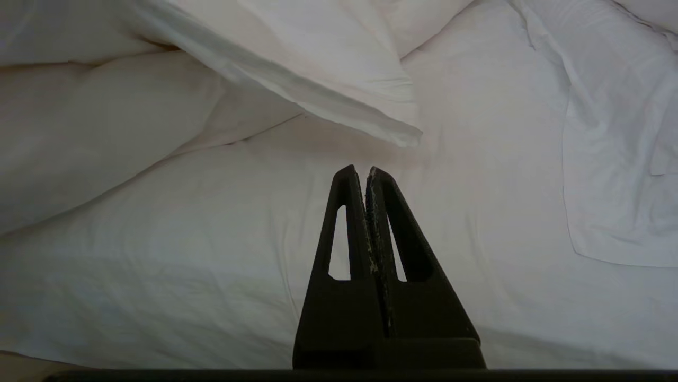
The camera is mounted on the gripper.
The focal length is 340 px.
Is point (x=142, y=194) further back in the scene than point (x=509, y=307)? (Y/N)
Y.
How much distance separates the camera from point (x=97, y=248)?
Its depth is about 36.0 centimeters.
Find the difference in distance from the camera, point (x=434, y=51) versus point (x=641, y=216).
Just about 29.0 centimeters.
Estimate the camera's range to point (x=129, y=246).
That's 35.6 centimeters.
